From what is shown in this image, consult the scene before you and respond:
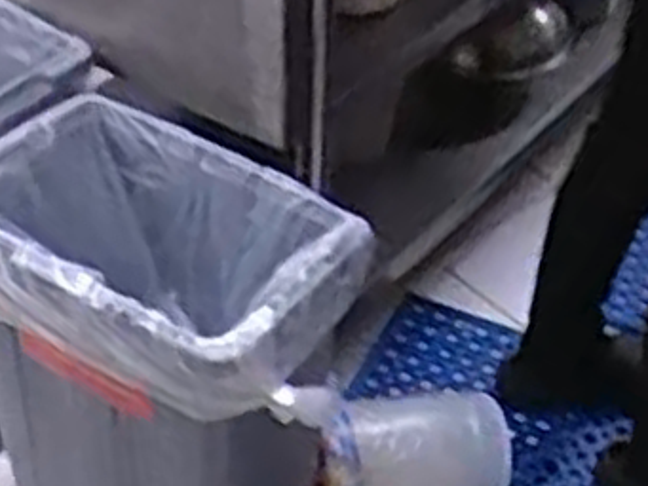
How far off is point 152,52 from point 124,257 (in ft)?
0.76

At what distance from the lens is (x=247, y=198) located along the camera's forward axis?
138.0cm

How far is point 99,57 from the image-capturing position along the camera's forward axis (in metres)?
1.52

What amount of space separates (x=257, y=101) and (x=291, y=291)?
0.29 metres

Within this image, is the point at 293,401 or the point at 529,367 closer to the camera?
the point at 293,401

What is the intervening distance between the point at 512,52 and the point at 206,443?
3.179ft

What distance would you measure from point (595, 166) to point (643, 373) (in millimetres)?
334

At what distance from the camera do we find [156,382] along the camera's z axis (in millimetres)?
1214

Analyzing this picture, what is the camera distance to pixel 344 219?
1.31 m

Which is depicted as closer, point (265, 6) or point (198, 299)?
point (265, 6)

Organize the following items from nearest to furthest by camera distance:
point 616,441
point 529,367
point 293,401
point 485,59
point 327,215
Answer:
point 293,401, point 327,215, point 616,441, point 529,367, point 485,59

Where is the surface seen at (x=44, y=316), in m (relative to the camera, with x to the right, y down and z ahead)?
(-0.263, 0.069, 1.247)

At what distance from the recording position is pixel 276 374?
1221mm

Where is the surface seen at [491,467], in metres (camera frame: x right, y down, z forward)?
(0.203, 0.274, 1.594)

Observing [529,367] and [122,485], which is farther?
[529,367]

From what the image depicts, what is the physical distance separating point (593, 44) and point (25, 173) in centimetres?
117.1

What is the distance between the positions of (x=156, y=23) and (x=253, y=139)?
6.31 inches

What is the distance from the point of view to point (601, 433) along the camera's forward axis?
1.79 metres

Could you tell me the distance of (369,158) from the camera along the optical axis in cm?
211.4

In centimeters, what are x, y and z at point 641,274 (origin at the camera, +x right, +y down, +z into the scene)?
(42.5, 4.2, 176.8)

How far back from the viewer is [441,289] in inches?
84.17

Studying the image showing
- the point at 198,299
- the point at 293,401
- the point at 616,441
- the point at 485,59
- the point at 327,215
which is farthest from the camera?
the point at 485,59

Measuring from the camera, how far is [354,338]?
1862 millimetres
